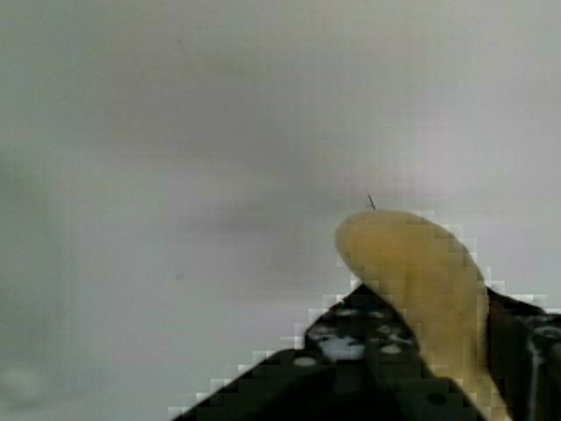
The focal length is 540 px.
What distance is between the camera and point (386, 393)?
3.53 inches

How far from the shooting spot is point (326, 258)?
0.250 m

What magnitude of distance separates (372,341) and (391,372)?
1.5 centimetres

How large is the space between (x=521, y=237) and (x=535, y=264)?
1.4 centimetres

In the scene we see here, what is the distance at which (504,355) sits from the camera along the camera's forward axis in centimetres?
14.0

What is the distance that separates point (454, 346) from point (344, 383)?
0.046m

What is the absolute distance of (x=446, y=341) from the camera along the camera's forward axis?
0.141 meters

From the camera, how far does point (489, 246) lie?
0.248 m

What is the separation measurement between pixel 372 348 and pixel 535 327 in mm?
43

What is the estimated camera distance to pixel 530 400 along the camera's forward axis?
123 mm

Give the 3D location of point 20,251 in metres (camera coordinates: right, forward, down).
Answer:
(-0.118, 0.257, 0.019)

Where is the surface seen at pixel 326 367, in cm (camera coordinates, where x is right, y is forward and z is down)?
(0.9, 10.7, 3.1)

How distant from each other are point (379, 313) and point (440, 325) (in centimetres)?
2.0

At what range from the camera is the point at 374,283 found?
157 mm

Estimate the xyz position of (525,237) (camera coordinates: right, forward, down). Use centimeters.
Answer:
(11.5, 24.7, 1.3)

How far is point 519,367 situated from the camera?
128mm

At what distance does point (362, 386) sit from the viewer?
106 millimetres
